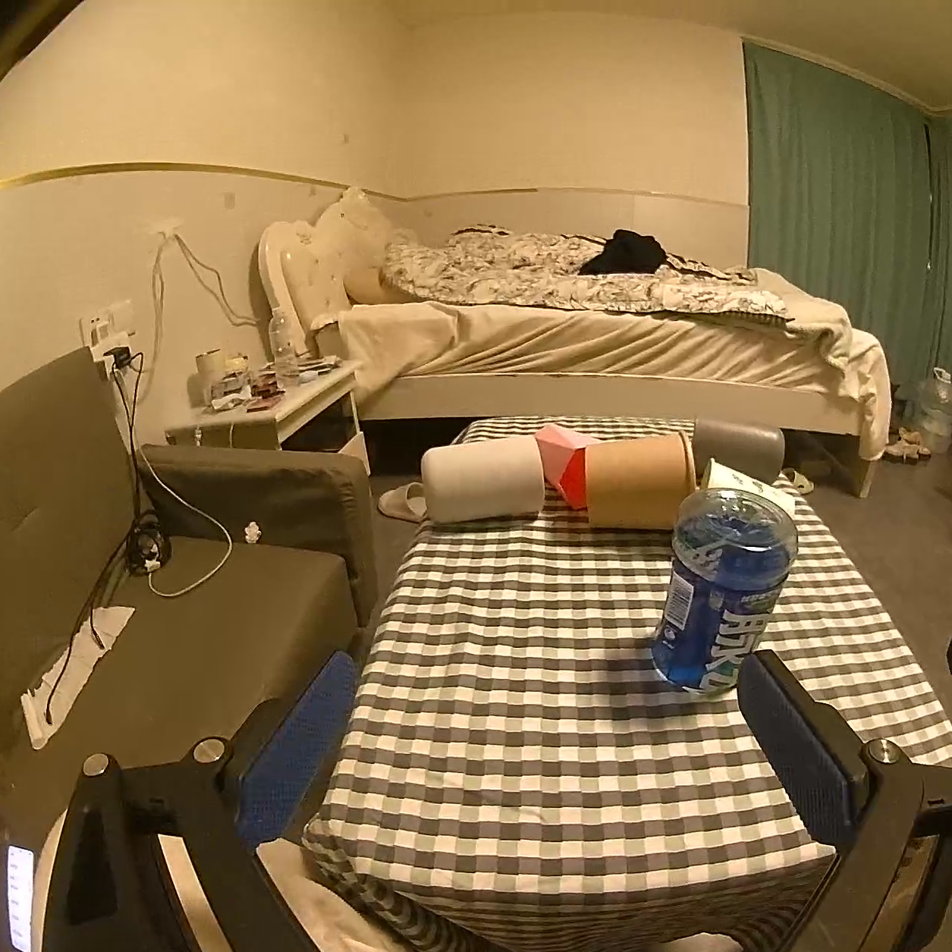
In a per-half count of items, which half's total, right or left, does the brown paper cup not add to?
Left.
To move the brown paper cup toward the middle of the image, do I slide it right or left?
Left.
